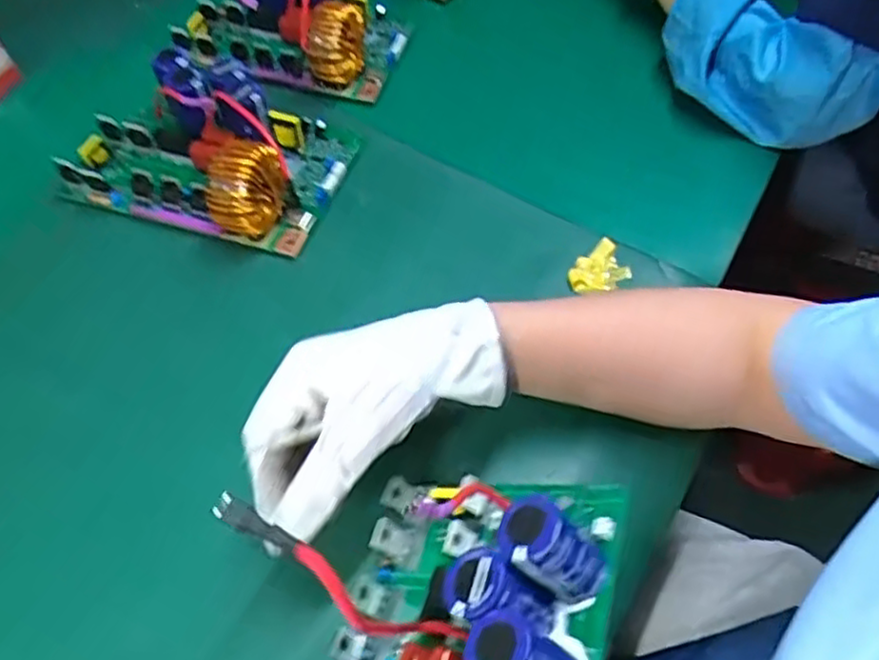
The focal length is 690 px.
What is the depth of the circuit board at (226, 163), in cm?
53.7
